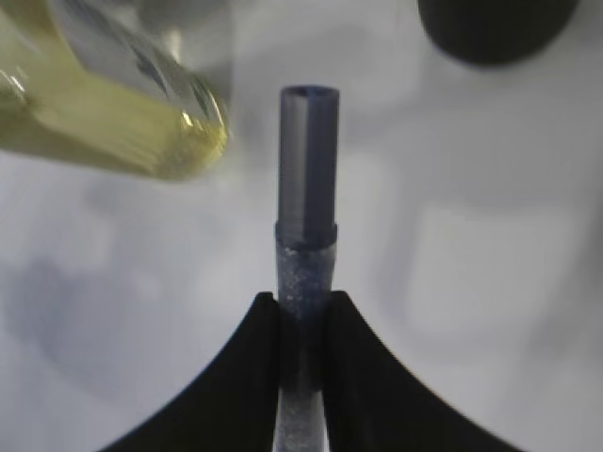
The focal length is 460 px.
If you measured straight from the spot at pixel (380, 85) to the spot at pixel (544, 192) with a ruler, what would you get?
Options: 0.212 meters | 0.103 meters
0.103 meters

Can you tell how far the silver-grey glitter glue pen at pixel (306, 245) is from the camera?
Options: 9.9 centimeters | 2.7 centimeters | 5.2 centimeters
9.9 centimeters

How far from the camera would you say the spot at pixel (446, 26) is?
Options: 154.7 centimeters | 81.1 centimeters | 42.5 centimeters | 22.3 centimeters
22.3 centimeters

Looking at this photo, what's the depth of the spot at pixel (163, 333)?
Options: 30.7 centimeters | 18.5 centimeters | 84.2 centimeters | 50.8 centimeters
30.7 centimeters

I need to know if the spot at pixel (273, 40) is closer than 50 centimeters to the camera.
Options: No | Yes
Yes

